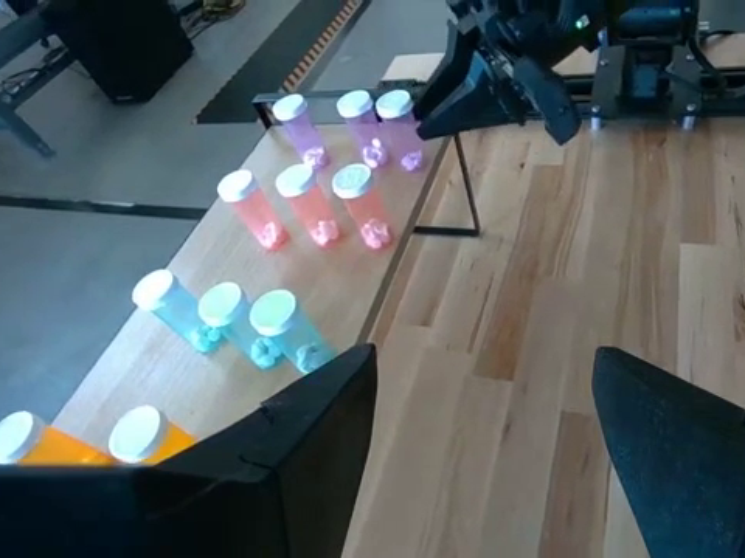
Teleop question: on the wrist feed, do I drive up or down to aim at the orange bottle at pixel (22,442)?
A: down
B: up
A
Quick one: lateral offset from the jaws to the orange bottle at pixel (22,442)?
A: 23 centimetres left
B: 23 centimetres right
A
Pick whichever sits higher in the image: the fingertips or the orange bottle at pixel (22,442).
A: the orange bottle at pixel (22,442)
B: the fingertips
B
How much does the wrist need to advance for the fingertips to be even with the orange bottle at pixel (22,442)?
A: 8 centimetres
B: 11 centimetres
B
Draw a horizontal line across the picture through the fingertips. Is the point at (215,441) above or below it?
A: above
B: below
B
